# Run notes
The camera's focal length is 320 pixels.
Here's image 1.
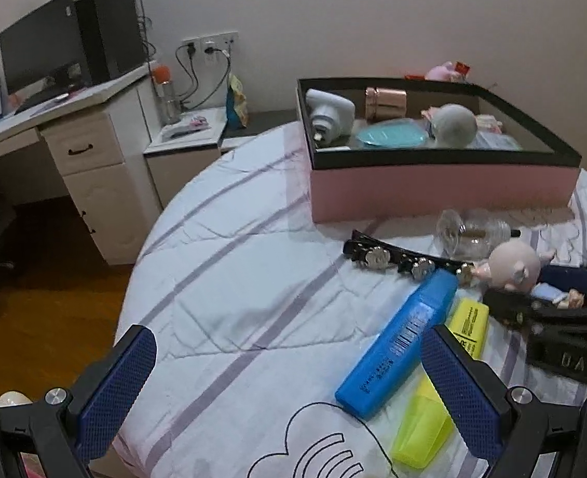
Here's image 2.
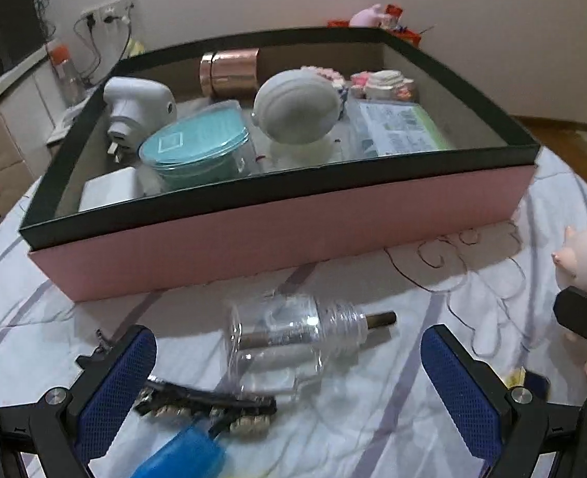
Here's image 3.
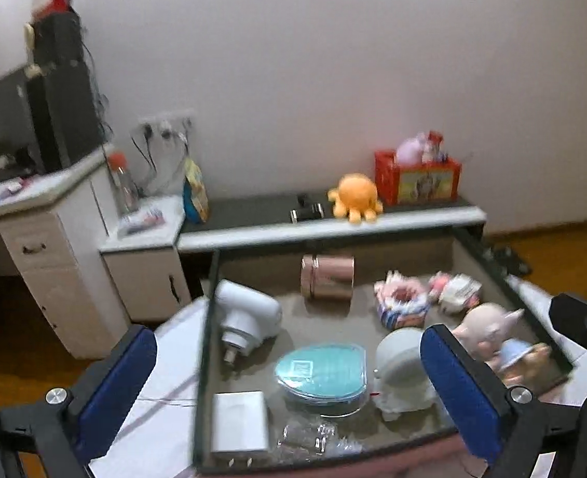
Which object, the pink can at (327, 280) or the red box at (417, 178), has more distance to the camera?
the red box

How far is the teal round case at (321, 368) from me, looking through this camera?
around 22.2 centimeters

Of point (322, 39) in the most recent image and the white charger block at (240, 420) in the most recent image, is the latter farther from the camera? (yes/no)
no

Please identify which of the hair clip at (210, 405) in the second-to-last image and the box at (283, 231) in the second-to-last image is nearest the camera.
the hair clip

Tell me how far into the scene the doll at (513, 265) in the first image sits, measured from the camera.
around 16.1 centimeters

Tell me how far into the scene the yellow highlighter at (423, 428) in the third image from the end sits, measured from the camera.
around 11.3 centimeters

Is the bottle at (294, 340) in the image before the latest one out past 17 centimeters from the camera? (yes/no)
no

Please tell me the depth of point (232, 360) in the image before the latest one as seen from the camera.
around 12.6 centimeters

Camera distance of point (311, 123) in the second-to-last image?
around 15.8 centimeters

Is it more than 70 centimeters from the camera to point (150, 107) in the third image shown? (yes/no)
yes

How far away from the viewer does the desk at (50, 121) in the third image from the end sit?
around 78.9 centimeters

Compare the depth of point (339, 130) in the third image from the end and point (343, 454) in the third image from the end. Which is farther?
point (339, 130) in the third image from the end

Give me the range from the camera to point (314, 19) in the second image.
around 106.4 centimeters

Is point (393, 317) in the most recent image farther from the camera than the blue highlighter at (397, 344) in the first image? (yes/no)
yes

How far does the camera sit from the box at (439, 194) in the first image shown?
around 23.5 centimeters

